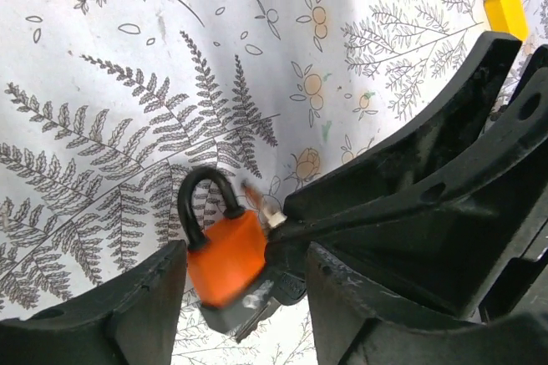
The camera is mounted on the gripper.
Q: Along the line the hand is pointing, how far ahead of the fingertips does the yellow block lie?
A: 8.0 in ahead.
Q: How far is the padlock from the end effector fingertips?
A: The padlock is 0.6 in away.
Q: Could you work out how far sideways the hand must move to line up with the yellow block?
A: About 7.9 in right, I think.
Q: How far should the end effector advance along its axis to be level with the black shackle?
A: About 1.4 in.
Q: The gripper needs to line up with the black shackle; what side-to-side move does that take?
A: For the black shackle: 0.8 in left.
